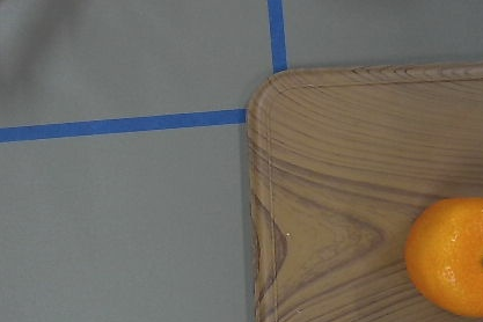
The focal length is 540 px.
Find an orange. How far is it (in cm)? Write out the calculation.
Pixel: (471, 256)
Endpoints: (472, 198), (472, 316)
Apparent span = 316 − 198 = 118 px
Real span ≈ 6.8 cm
Distance from the camera = focal length × real span ÷ apparent span = 540 × 6.8 ÷ 118 = 31.1 cm
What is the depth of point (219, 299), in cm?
37.0
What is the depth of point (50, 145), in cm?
38.0
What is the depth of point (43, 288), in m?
0.375
